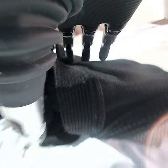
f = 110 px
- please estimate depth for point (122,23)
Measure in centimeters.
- 8.9cm
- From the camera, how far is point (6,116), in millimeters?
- 85mm
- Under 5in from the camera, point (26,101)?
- Yes
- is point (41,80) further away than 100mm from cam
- No
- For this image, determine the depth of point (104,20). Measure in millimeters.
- 82mm
